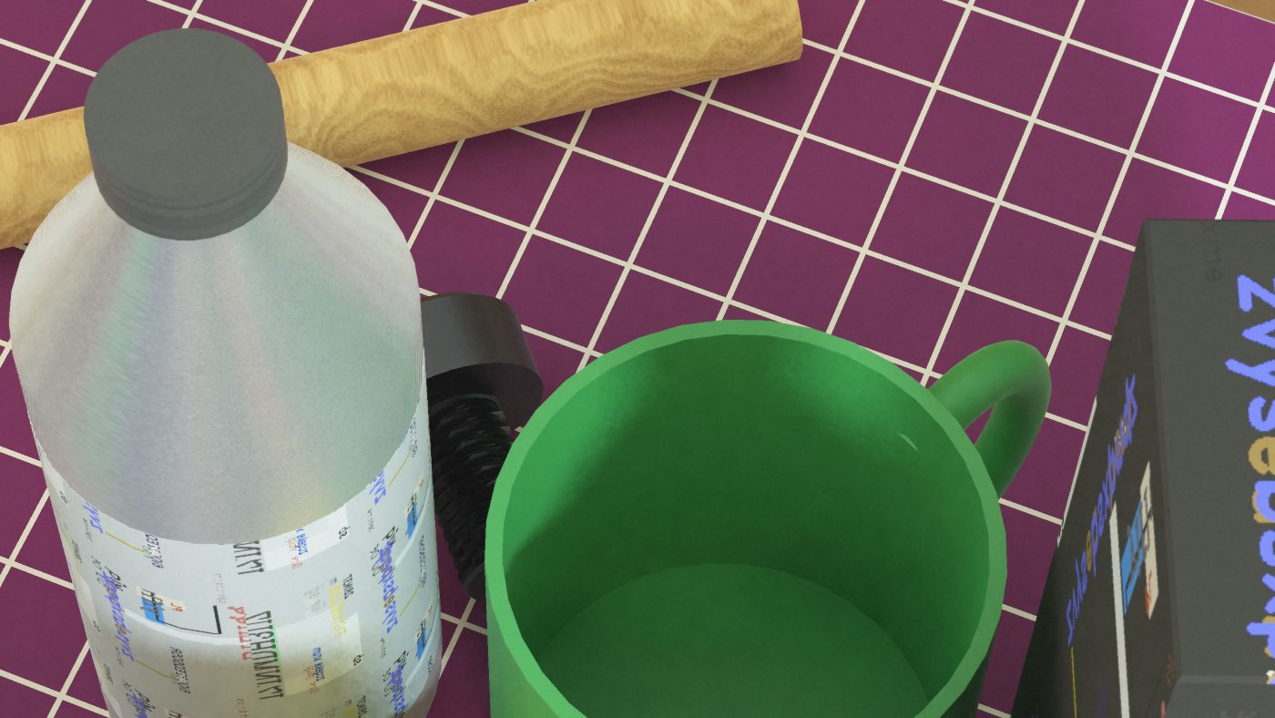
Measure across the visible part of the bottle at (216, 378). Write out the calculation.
Real span ≈ 6.6 cm
Opposite edges: (22, 391), (424, 365)
Apparent span = √((424 − 22)² + (391 − 365)²) = 403 px
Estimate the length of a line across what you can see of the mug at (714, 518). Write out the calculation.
Real span ≈ 8.9 cm
Opposite edges: (487, 518), (1002, 518)
Apparent span = 1002 − 487 = 515 px
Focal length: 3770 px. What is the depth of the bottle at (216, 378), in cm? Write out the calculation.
Depth = focal length × real span ÷ apparent span = 3770 × 6.6 ÷ 403 = 61.7 cm
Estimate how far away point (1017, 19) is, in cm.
81.8
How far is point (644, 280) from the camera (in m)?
0.785
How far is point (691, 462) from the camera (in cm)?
71.0
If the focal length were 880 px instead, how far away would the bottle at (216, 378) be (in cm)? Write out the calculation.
Depth = focal length × real span ÷ apparent span = 880 × 6.6 ÷ 403 = 14.4 cm
